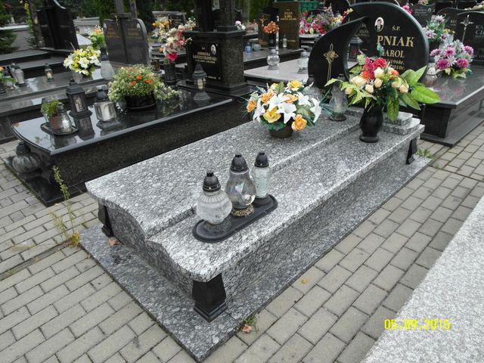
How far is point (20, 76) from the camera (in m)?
4.489
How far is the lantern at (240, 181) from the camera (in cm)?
168.8
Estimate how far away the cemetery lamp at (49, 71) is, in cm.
460.3
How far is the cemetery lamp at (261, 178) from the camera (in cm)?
181.0
